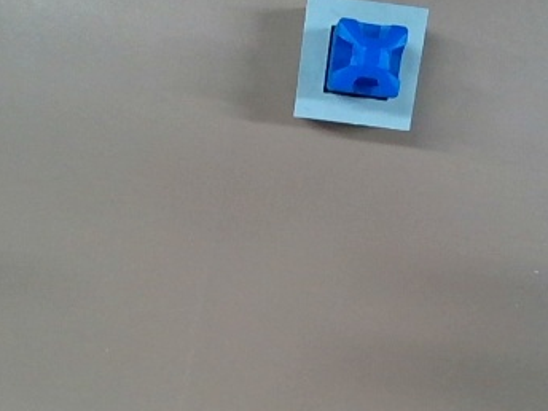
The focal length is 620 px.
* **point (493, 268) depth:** 56.7 centimeters
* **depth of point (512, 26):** 52.9 centimeters
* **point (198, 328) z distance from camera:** 59.0 centimeters
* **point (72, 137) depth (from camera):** 56.2 centimeters
